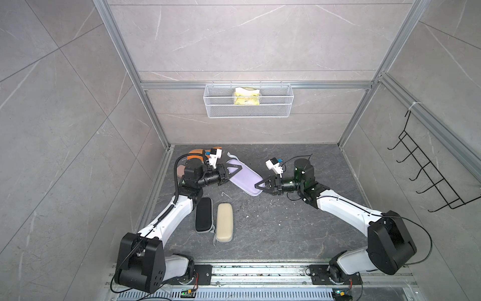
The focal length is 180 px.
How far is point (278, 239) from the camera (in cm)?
84.8
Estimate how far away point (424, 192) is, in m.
0.688
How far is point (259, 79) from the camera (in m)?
0.930
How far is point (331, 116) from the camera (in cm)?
110.0
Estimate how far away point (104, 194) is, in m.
0.734
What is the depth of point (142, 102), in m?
0.984
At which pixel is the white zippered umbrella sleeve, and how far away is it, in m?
(223, 233), 0.822 m
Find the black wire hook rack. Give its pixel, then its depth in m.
(429, 169), 0.685 m
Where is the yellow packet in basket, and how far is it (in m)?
(247, 95), 0.889 m
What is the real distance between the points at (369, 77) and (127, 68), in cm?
118.0
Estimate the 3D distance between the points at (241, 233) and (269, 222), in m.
0.150
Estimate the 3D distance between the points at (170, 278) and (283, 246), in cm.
48.6
